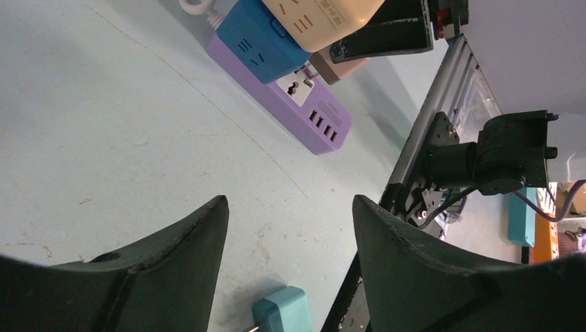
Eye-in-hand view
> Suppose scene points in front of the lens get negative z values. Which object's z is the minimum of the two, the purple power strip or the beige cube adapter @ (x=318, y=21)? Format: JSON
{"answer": "the purple power strip"}
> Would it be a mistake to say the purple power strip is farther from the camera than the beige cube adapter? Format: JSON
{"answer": "no"}
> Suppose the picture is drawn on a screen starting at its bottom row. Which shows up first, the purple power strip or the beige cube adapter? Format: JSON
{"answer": "the purple power strip"}
